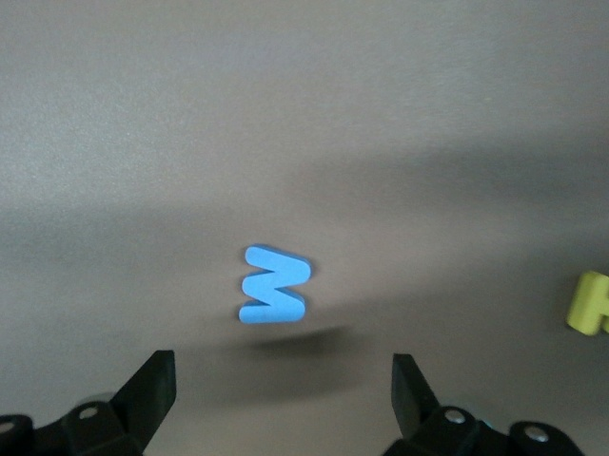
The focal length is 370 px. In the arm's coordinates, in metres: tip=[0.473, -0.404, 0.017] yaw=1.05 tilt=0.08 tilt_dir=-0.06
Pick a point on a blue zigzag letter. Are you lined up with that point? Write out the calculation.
Blue zigzag letter: pixel (278, 304)
Where the gripper would land: (285, 345)
Error right in the image ≈ -0.003 m
Error up in the image ≈ 0.024 m
Image right, in the arm's axes = (cos(yaw), sin(yaw)) = (cos(1.05), sin(1.05)) = (0.498, 0.867)
Image up, in the arm's axes = (-sin(yaw), cos(yaw)) = (-0.867, 0.498)
Move = error right × image right + error up × image up = -0.003 × (0.498, 0.867) + 0.024 × (-0.867, 0.498) = (-0.022, 0.009) m
Goal = tip + move = (0.473, -0.404) + (-0.022, 0.009) = (0.451, -0.395) m
Distance to move = √((-0.022)² + 0.009²) = 0.024 m
Lined up (within 0.02 m)? 0.024 ≥ 0.02, so no
